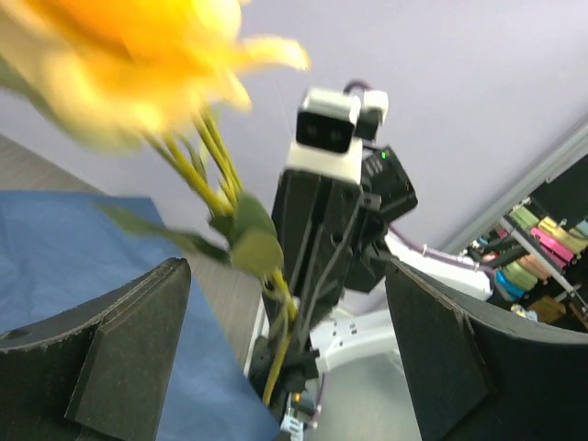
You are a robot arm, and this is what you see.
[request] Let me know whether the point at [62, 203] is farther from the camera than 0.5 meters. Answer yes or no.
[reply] Yes.
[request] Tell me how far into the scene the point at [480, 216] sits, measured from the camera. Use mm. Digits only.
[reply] 777
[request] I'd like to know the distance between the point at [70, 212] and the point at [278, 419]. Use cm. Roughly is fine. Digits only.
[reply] 51
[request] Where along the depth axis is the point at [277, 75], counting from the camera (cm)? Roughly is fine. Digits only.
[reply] 64
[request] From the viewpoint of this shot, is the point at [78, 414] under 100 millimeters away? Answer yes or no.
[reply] Yes.
